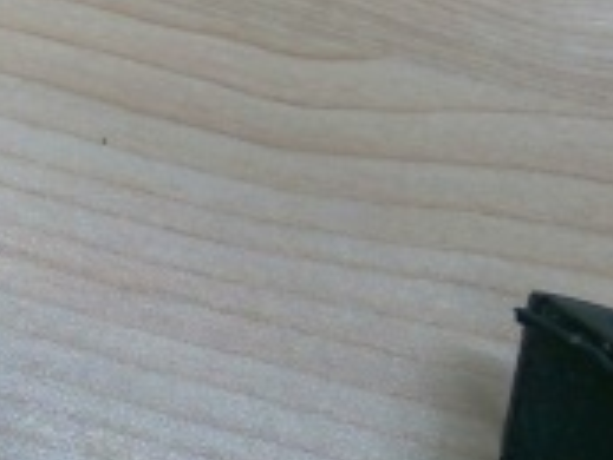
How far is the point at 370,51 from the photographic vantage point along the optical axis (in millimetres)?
136

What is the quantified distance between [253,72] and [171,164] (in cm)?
2.3

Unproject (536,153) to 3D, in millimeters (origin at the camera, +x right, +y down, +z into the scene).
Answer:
(35, -12, 132)

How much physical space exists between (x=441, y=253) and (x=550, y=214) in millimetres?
19

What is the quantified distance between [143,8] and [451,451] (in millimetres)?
87

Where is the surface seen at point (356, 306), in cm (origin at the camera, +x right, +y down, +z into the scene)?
(0.7, 1.1, 11.4)

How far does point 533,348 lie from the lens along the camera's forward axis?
0.290 feet

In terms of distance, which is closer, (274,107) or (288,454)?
(288,454)

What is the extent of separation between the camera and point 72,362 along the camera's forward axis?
102 millimetres

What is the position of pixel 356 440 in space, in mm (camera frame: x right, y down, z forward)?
(6, 28, 104)

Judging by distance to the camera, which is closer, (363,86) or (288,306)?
(288,306)

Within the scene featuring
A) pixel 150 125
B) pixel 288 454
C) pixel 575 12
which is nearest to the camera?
pixel 288 454

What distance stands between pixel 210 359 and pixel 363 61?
0.192 feet

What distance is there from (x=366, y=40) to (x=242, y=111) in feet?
0.086

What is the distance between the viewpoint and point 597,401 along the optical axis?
0.260 ft

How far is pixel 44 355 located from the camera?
0.333 ft

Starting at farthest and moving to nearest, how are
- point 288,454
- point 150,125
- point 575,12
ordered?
1. point 575,12
2. point 150,125
3. point 288,454

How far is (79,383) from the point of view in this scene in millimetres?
101

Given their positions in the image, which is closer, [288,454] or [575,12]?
[288,454]

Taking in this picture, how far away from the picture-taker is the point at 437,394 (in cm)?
11.0

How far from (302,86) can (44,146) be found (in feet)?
0.142

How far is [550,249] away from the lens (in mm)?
124

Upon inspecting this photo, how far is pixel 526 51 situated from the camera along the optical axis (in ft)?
0.464
